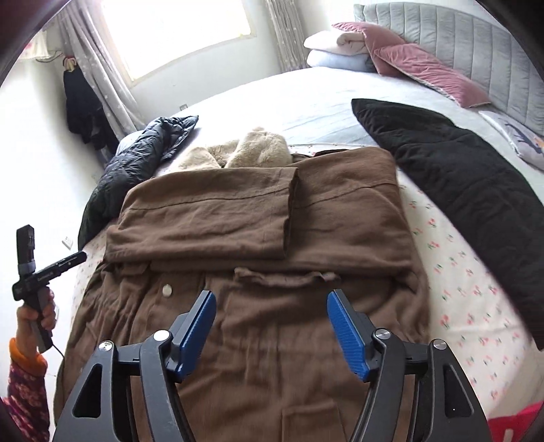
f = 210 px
The z-distance from the camera to the point at (x=402, y=119) is 37.2cm.
From the viewpoint of this photo, the bed seen at (x=306, y=91) is 77.8cm away.
Between the point at (x=320, y=224) and the point at (x=250, y=376), the one that lies farther from the camera is the point at (x=320, y=224).
Taking depth into account, the bed seen at (x=306, y=91) and the brown coat seen at (x=258, y=238) are 85.1cm apart.
The brown coat seen at (x=258, y=238) and the point at (x=202, y=213) differ in depth, and the closer of them is the brown coat seen at (x=258, y=238).
The 3D distance between the point at (x=320, y=224) and the point at (x=202, y=213) comes to 19.0cm.
The point at (x=175, y=74) appears at a camera distance of 166.7cm.
